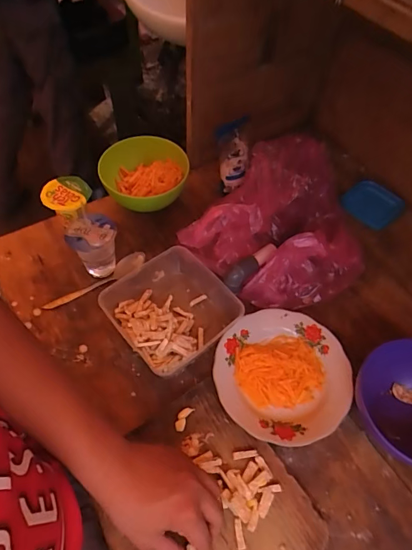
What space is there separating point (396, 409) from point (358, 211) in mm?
346

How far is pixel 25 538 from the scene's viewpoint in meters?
0.269

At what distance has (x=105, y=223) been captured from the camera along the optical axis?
1.902 ft

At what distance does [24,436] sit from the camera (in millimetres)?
367

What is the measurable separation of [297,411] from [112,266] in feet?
1.156

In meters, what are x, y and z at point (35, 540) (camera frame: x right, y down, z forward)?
(-0.123, 0.191, 0.282)

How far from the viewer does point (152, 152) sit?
0.702m

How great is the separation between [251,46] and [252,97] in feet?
0.387

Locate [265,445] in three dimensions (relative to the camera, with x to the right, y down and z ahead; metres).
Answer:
(0.073, 0.211, 0.484)

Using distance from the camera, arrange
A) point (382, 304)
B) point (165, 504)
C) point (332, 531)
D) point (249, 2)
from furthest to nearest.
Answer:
1. point (382, 304)
2. point (249, 2)
3. point (332, 531)
4. point (165, 504)

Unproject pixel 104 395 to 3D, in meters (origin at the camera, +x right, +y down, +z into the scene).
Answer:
(-0.138, 0.165, 0.535)

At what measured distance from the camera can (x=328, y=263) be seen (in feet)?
1.933

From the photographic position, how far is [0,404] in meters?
0.344

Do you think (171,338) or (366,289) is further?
(366,289)

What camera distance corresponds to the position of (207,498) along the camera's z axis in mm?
400

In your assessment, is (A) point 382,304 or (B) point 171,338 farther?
(A) point 382,304

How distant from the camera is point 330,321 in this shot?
2.023ft

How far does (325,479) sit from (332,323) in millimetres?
227

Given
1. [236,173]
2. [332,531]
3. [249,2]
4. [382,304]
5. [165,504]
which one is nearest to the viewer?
[165,504]

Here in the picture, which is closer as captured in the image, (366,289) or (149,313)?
(149,313)

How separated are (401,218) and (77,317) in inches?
22.97

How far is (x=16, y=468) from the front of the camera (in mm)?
307

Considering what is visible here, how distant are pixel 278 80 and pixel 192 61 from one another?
0.643ft
